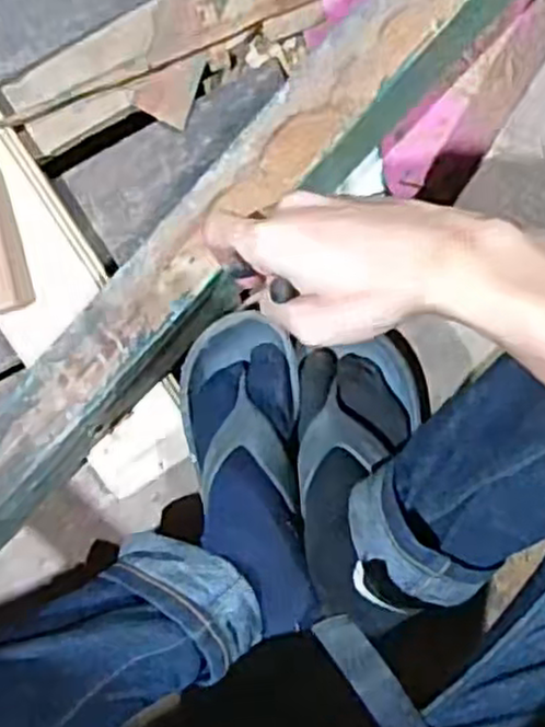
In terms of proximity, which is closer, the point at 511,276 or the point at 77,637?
the point at 511,276

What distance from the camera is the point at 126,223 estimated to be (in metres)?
0.731

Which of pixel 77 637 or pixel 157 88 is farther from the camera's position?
pixel 157 88

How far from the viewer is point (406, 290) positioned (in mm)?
352

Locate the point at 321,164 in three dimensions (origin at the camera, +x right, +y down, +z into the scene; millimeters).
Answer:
(33, -132, 559)

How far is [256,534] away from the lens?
24.50 inches

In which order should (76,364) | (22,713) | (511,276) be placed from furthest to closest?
(76,364) > (22,713) > (511,276)

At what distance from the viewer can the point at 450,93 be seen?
0.718 m

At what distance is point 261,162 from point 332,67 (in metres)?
0.076

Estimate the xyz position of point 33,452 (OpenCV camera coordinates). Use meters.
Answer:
(-0.182, 0.070, 0.589)

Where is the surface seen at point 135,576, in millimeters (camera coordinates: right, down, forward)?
(-104, 162, 573)

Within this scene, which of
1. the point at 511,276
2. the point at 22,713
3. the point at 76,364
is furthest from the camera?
the point at 76,364

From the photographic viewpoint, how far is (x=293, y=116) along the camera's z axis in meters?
0.560

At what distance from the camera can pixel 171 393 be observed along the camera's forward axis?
2.297 feet

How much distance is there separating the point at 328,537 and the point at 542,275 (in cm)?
34.0

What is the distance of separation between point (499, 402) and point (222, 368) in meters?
0.259

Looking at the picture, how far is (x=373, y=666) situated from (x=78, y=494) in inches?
14.38

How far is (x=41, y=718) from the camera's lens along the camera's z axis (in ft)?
1.694

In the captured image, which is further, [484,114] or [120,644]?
[484,114]

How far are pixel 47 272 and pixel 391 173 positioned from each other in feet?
1.030

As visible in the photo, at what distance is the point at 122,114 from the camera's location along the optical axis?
733mm

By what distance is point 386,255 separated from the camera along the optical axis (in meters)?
0.358

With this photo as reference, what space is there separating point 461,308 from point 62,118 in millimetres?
508
